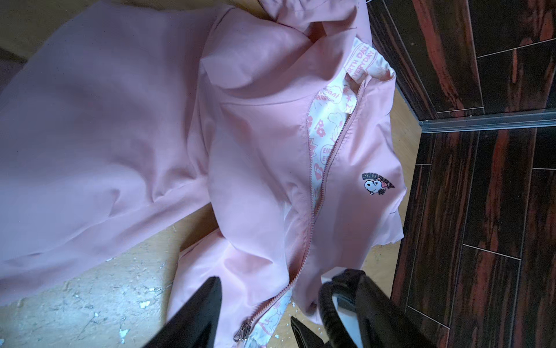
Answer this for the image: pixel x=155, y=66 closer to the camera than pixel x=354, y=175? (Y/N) Y
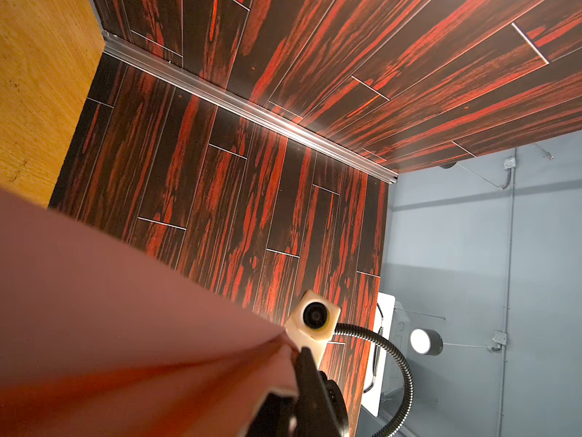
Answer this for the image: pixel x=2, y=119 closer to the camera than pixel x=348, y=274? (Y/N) Y
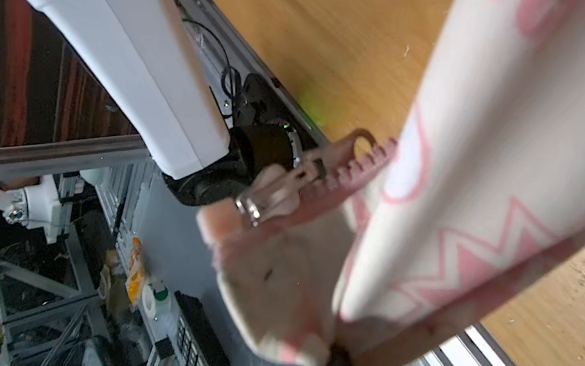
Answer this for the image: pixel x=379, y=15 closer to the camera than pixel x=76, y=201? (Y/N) Y
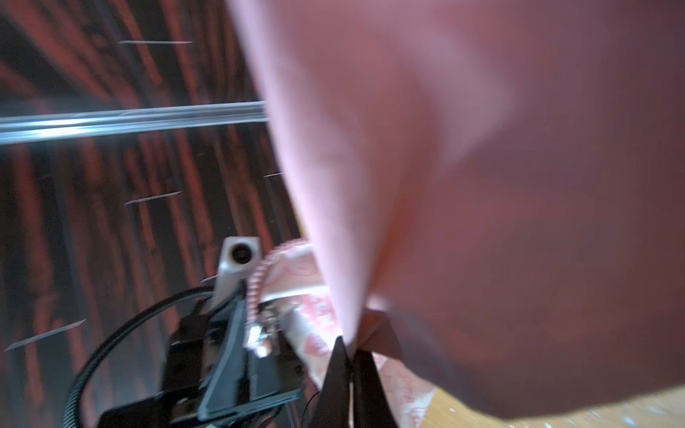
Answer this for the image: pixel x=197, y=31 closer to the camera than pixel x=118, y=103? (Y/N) Y
